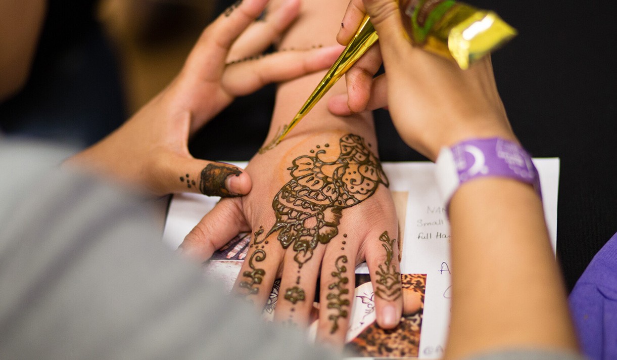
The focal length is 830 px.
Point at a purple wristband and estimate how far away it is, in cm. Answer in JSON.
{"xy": [483, 164], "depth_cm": 49.7}
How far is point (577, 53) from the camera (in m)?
0.73
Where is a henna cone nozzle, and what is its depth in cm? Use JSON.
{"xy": [335, 72], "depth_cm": 61.2}
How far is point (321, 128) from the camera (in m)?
0.69
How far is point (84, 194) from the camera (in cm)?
43.1
